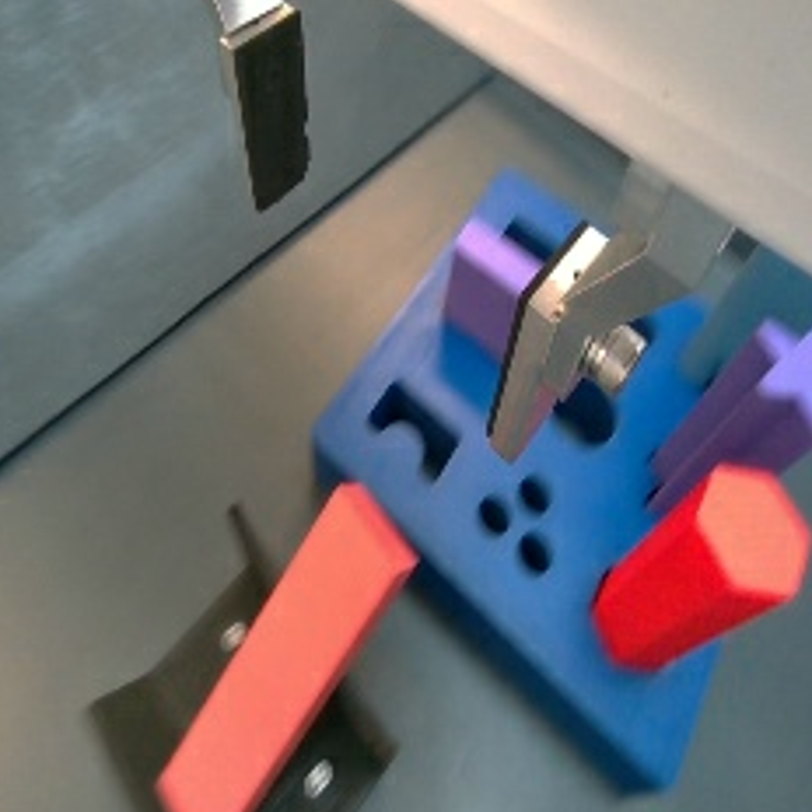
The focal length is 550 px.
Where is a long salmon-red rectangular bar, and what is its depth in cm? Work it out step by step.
Location: (355, 561)
Opposite edges: (245, 645), (325, 696)
Span in the image = √((325 - 245)² + (696 - 645)²) = 95 px
Actual span ≈ 4.3 cm
Depth = focal length · actual span / span in the image = 550 · 4.3 / 95 = 24.9 cm
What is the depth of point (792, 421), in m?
0.232
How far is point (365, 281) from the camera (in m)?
0.439
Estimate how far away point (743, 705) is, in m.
0.320
